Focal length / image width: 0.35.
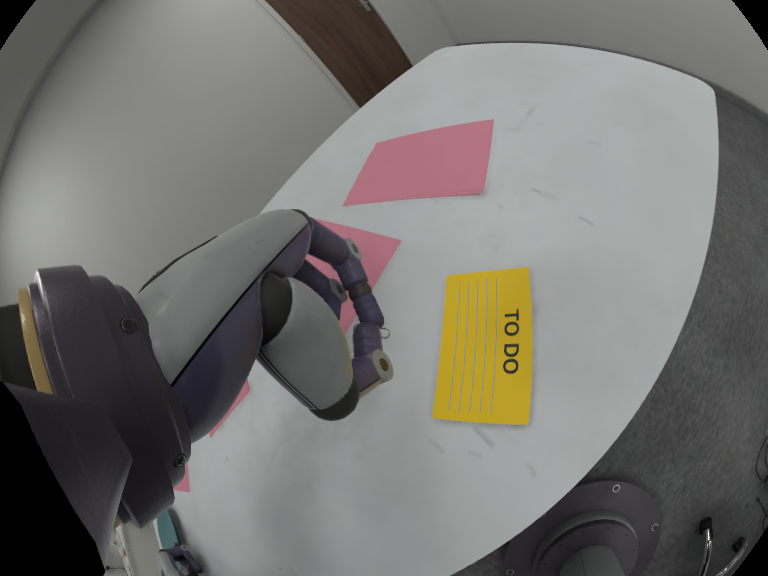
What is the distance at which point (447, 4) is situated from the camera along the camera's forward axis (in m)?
1.654

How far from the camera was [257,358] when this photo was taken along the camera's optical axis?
0.269ft

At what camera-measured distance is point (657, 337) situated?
12.6cm

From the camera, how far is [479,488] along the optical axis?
154 millimetres

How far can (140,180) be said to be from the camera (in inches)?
54.79

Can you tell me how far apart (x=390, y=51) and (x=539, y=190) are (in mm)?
2745

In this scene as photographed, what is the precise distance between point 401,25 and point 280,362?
3.096 meters

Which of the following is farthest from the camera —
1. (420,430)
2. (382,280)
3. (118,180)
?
(118,180)

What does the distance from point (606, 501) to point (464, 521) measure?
0.809m

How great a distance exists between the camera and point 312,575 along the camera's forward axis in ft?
0.543

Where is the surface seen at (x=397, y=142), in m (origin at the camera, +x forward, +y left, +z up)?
(0.400, -0.022, 0.237)

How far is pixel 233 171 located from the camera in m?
1.850

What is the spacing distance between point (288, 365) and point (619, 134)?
386 millimetres

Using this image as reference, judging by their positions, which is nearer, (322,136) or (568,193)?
(568,193)

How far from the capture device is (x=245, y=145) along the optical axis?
1.791 m

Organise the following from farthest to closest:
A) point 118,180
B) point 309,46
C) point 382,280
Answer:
point 309,46 → point 118,180 → point 382,280

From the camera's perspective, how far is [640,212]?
163 millimetres

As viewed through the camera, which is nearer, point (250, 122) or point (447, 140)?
point (447, 140)

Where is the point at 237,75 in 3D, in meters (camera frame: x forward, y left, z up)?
(1.418, 1.121, 1.626)

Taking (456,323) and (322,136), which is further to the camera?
(322,136)

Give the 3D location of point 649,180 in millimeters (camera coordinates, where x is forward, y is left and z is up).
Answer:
(163, -265, 107)

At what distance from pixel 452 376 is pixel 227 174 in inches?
91.59

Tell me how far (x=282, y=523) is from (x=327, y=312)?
30.4 centimetres
